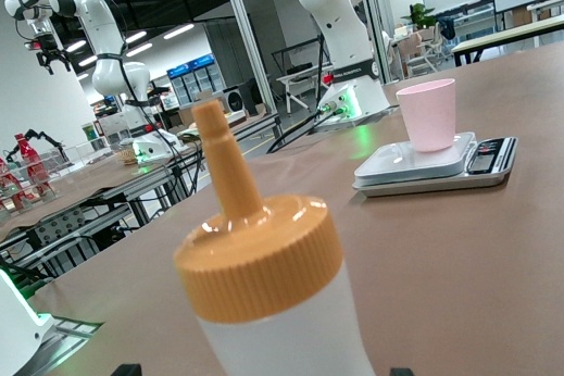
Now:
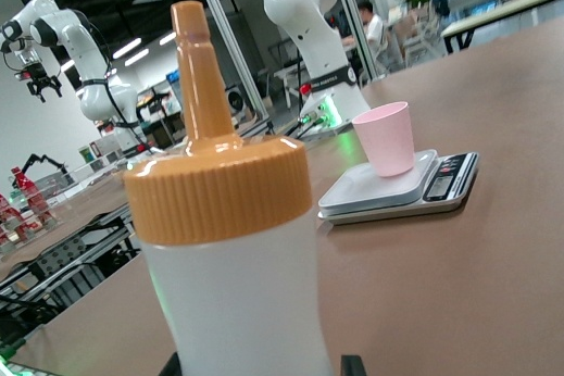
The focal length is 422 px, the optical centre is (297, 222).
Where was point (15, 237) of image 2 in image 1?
[11, 206]
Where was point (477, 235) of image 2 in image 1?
[525, 205]
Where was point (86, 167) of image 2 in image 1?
[87, 145]
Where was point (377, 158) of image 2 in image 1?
[419, 131]
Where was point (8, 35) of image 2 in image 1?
[23, 1]
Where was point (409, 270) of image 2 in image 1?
[457, 232]
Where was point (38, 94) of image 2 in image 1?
[47, 65]
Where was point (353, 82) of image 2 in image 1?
[376, 76]
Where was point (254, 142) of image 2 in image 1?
moved
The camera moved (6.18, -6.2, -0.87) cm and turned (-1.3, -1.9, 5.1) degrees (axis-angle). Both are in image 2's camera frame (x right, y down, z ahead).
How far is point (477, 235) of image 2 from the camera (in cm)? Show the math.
In image 1: (525, 205)
Lens distortion: small
With the camera's turn undone = (525, 205) rotated by (1.3, 1.9, -5.1) degrees = (541, 174)
Shift in x = 541 - 477 = 64 px
Pixels from centre = 541 - 297 = 244 px
Depth = (focal length * move right - pixels from centre * move ahead) / shift = (422 * 6.18 - 244 * (-0.87)) / 64 = (2607.96 - (-212.28)) / 64 = 2820.24 / 64 = 44.1 cm
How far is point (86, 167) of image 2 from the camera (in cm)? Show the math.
In image 1: (87, 145)
Lens distortion: small
With the camera's turn undone = (87, 145) rotated by (1.3, 1.9, -5.1) degrees = (97, 155)
Shift in y = 155 - 167 = -12 px
Pixels from centre = 155 - 222 = -67 px
Depth = (focal length * move down - pixels from centre * move ahead) / shift = (422 * (-6.2) - (-67) * (-0.87)) / (-12) = (-2616.4 - 58.29) / (-12) = -2674.69 / (-12) = 222.9 cm
